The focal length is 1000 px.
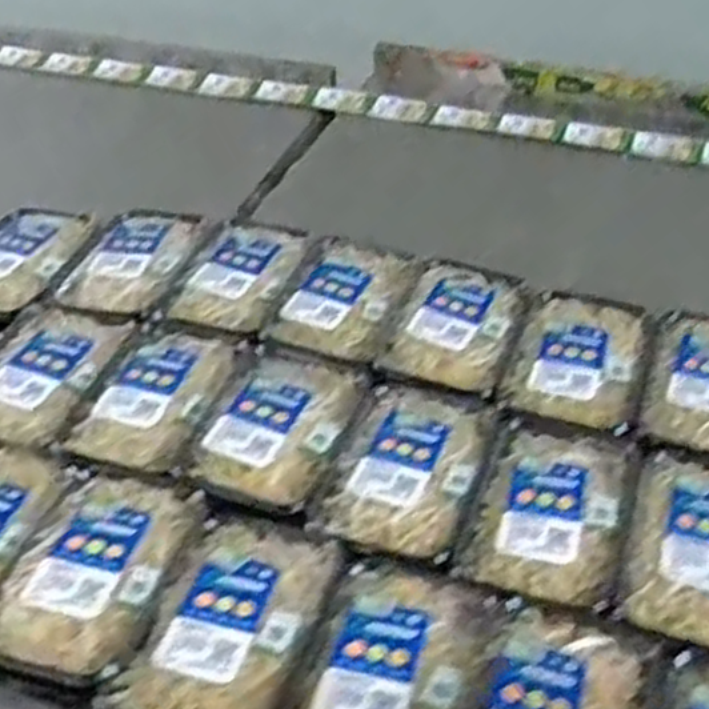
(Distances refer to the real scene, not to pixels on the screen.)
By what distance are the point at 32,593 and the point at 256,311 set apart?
0.370 m

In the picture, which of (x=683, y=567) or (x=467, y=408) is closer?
(x=683, y=567)

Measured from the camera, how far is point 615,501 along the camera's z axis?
2.659 ft

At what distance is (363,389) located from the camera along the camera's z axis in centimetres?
93.0

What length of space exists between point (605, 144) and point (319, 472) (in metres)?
0.757

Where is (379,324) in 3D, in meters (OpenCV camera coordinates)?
(0.025, -0.030, 0.993)

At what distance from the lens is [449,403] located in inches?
35.94

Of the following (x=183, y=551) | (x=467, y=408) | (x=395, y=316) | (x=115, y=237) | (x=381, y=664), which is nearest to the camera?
(x=381, y=664)

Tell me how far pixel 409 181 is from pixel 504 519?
869mm

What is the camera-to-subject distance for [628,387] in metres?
0.890

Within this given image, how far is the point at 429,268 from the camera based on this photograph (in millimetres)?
1057

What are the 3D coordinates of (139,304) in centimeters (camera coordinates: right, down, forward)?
(-22.0, -5.1, 103.8)

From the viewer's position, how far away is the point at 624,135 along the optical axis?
1.355 meters

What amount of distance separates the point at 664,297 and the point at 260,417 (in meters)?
0.864

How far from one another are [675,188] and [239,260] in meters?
0.661

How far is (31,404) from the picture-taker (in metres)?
0.930

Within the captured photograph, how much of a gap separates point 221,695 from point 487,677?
0.182 m

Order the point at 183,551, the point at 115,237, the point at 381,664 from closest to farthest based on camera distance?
the point at 381,664 < the point at 183,551 < the point at 115,237

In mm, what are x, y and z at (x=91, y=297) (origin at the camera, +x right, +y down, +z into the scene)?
(-274, -59, 1058)

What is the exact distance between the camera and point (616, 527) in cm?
79.8

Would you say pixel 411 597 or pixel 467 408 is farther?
pixel 467 408

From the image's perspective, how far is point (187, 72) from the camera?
63.90 inches

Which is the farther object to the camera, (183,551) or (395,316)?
(395,316)
